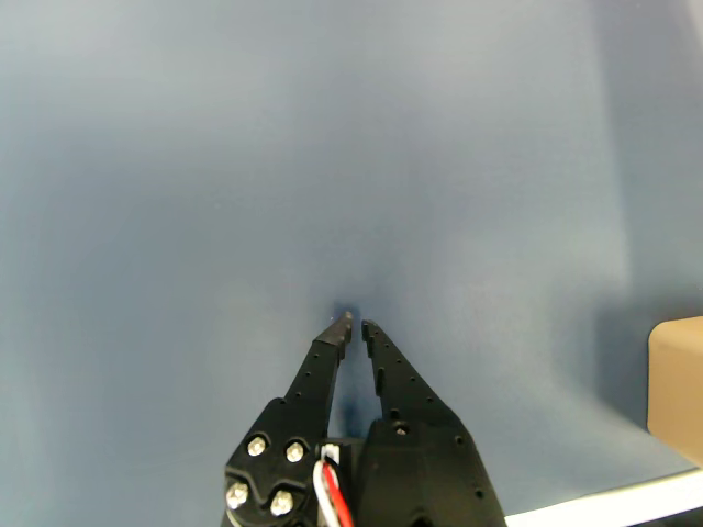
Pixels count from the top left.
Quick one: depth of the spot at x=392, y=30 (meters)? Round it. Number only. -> 0.17
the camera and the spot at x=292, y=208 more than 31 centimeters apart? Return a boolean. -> false
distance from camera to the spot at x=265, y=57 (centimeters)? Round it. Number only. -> 18
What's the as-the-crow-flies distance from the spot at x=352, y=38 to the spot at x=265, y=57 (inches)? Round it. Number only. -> 2
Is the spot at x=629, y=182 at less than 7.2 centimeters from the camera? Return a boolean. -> false
